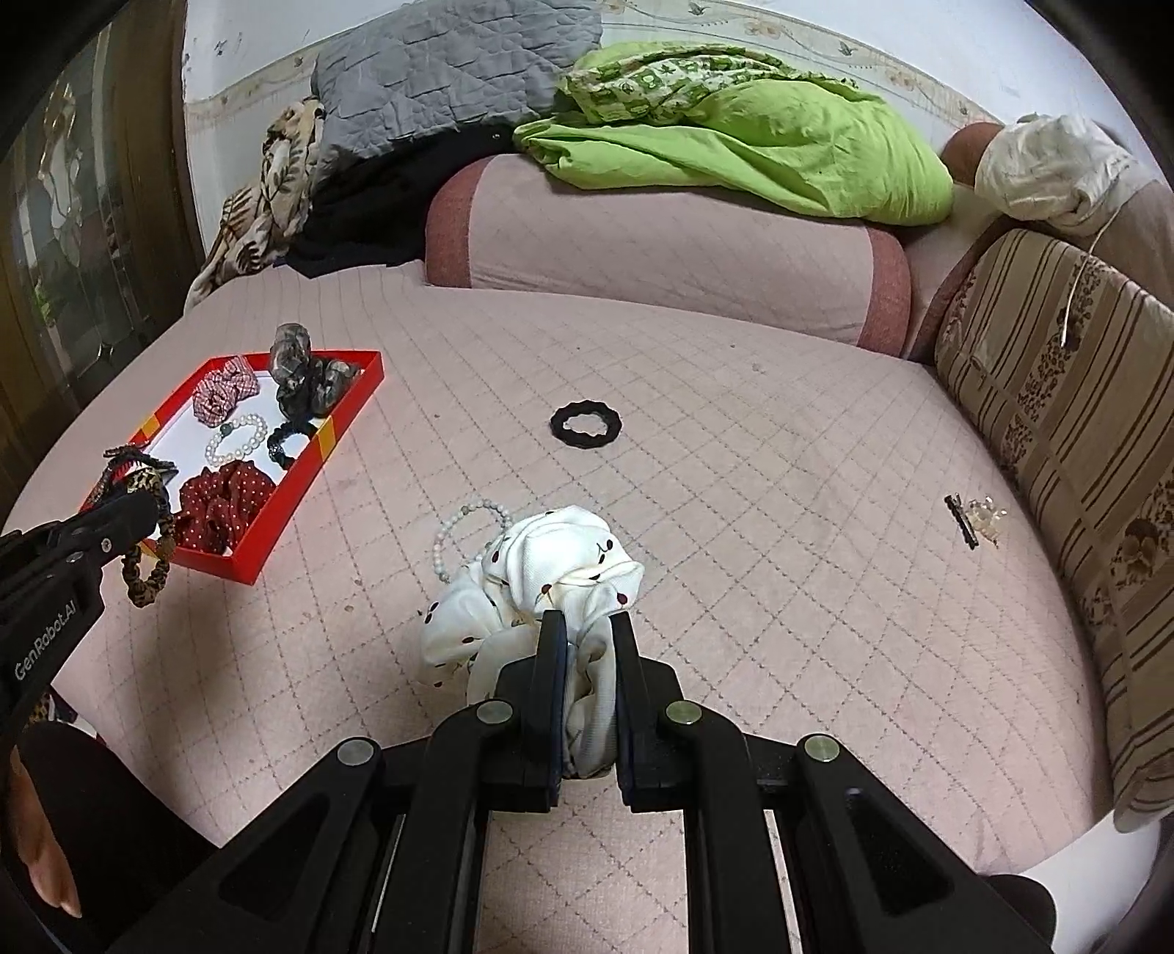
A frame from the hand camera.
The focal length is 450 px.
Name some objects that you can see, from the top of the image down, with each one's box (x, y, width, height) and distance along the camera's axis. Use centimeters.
- red box: [129, 349, 255, 236]; 23.3 cm
- pink checkered scrunchie: [193, 355, 67, 72]; 34.4 cm
- black hair tie: [550, 401, 72, 48]; 38.5 cm
- black hair tie: [266, 418, 52, 52]; 32.2 cm
- dark red scrunchie: [175, 461, 101, 94]; 23.9 cm

